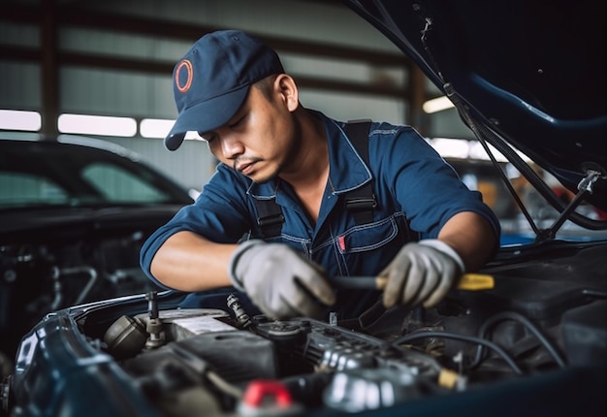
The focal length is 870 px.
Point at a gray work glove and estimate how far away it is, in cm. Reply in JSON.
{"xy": [279, 280], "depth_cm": 107.8}
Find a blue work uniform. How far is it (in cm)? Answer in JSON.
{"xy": [335, 230], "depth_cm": 150.0}
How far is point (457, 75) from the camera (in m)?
1.45
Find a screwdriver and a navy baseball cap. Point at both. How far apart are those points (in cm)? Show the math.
Screwdriver: at (381, 281), depth: about 107.1 cm
Navy baseball cap: at (217, 80), depth: about 132.1 cm
Gap across the image: about 36.4 cm
Depth gap = 132.1 - 107.1 = 25.0 cm
Total distance = sqrt(gap across the image^2 + depth gap^2) = sqrt(36.4^2 + 25.0^2) = 44.2 cm
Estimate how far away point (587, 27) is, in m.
1.17
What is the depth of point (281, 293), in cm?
107.7
